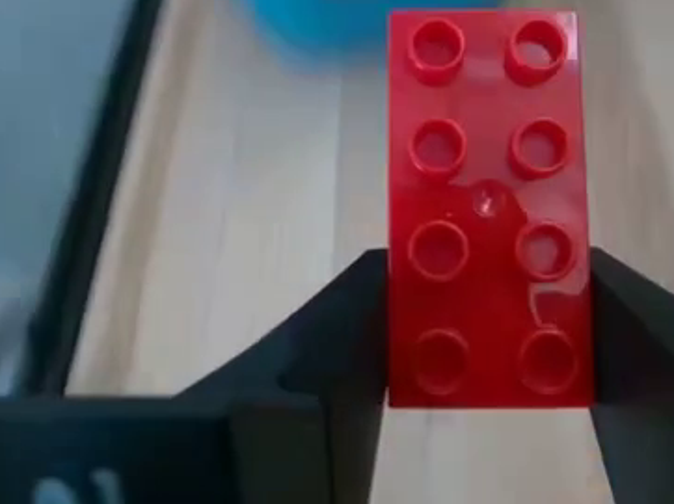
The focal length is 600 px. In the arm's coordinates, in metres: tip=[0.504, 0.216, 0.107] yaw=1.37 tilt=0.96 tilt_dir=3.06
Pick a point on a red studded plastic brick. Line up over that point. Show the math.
Red studded plastic brick: pixel (488, 309)
Spot straight below the gripper: (475, 276)
Error right in the image ≈ 0.004 m
Error up in the image ≈ -0.013 m
Image right, in the arm's axes = (cos(yaw), sin(yaw)) = (cos(1.37), sin(1.37)) = (0.199, 0.980)
Image up, in the arm's axes = (-sin(yaw), cos(yaw)) = (-0.980, 0.199)
Move = error right · image right + error up · image up = 0.004 · (0.199, 0.980) + (-0.013) · (-0.980, 0.199) = (0.014, 0.001) m
Goal = tip + move = (0.504, 0.216) + (0.014, 0.001) = (0.518, 0.217) m
Distance to move = √(0.014² + 0.001²) = 0.014 m
Lined up before moving (within 0.02 m)? 0.014 < 0.02, so yes
